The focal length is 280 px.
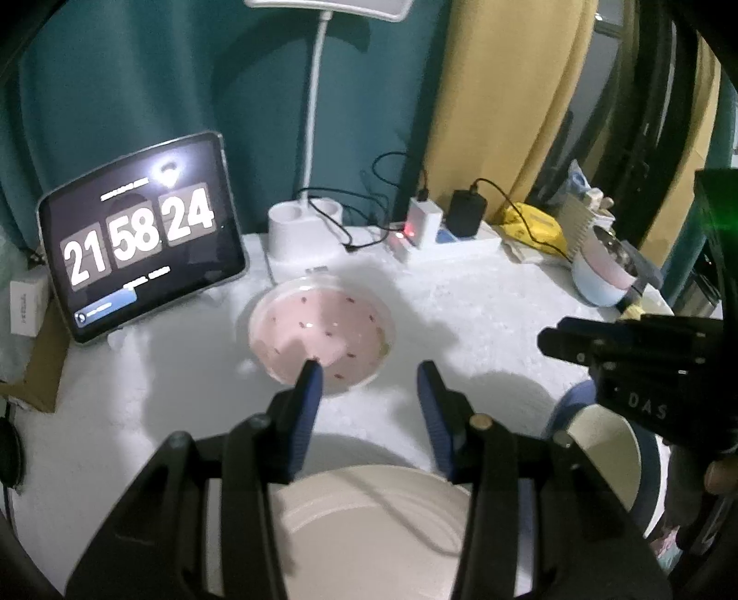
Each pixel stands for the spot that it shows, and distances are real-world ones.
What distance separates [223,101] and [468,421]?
365 mm

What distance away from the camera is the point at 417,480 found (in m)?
0.159

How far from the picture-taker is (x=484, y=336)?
0.307 m

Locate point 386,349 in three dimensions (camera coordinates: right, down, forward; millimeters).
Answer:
(15, 41, 222)

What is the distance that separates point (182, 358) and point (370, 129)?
0.341m

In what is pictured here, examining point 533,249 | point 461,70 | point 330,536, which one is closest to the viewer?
point 330,536

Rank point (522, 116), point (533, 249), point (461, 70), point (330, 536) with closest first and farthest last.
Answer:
point (330, 536)
point (461, 70)
point (522, 116)
point (533, 249)

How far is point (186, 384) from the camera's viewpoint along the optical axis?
0.215 metres

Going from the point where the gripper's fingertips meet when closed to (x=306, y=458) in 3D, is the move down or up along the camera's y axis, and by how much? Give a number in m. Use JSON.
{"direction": "down", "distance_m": 0.093}

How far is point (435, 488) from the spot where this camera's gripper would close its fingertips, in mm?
110

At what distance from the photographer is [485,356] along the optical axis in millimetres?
287

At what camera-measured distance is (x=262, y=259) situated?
346 mm

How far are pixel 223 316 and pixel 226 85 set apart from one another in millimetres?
266

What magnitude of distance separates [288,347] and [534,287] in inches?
14.32

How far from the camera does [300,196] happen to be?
324 millimetres

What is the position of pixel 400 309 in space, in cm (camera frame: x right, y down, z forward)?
(3.8, 1.3, 32.2)

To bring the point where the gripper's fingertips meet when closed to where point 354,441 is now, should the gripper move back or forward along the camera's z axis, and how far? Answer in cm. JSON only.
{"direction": "forward", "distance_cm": 8.0}

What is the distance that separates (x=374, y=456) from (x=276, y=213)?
275mm

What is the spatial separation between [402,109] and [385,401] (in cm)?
34.7

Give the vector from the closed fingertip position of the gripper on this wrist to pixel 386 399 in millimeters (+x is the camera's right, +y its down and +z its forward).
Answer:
(18, 57, 111)

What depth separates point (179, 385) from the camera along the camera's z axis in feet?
0.698

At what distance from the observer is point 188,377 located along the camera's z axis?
0.221 metres

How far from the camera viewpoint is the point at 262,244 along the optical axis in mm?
363

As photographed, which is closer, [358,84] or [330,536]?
[330,536]

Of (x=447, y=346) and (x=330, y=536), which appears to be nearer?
(x=330, y=536)

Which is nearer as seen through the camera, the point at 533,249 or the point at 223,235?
the point at 223,235

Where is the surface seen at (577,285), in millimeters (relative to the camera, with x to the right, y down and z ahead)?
(348, -19, 373)
